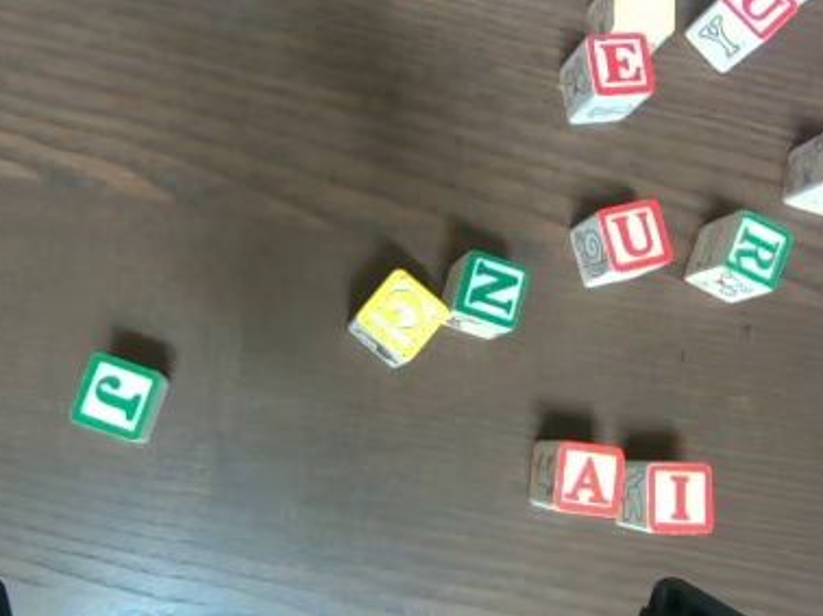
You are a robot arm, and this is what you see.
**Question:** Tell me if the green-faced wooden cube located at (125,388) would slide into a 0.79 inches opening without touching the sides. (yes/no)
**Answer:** no

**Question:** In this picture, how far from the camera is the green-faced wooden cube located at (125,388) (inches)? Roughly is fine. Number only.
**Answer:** 11

